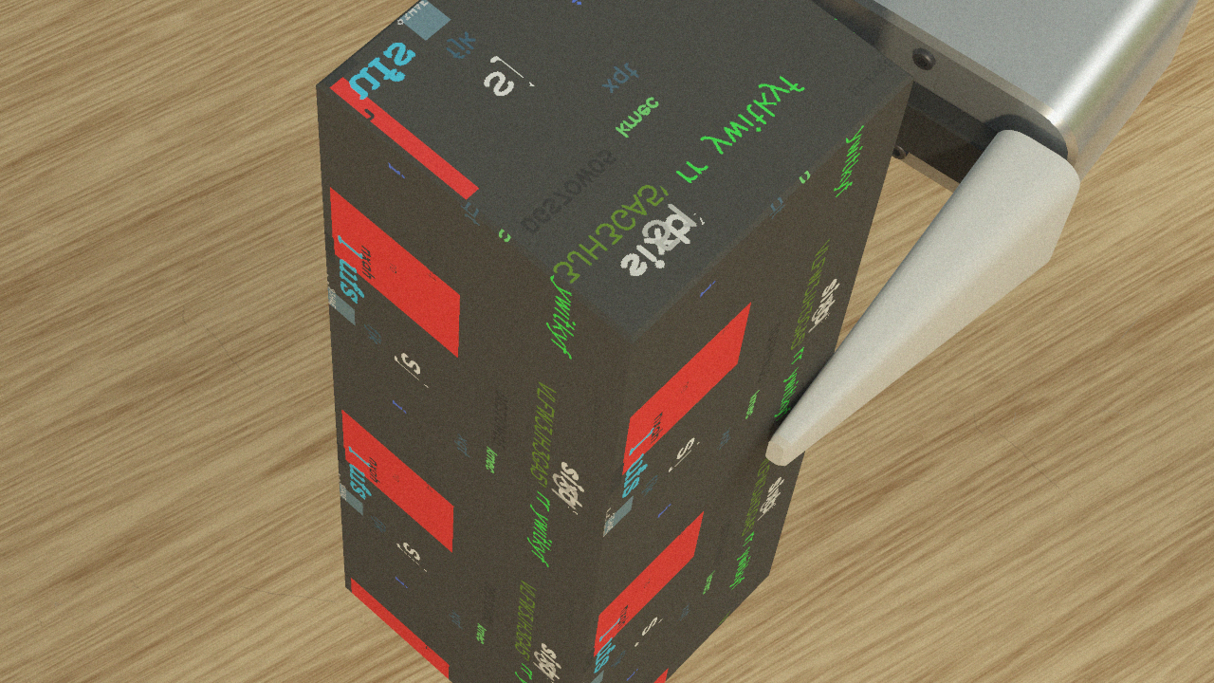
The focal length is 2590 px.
Q: distance camera the box at (585, 312)
In centimeters, please. No need to be exact. Leave out the unit.
A: 40
Q: distance camera the spot at (292, 386)
In centimeters, please. No need to be exact. Leave out the unit.
A: 91
Q: distance camera the spot at (1156, 649)
In centimeters, please. No need to be exact. Leave out the unit.
A: 84
Q: distance camera the spot at (403, 78)
In centimeters, please. No need to be exact. Leave out the unit.
A: 42
Q: distance camera the spot at (921, 224)
In centimeters, please. No need to be exact. Leave out the unit.
A: 96
Q: distance camera the spot at (831, 341)
In centimeters, please. No need to be exact. Leave out the unit.
A: 50
Q: Say how far the spot at (831, 341) is from the box at (585, 312). In centimeters, please. No need to be exact. Leave out the unit.
A: 11
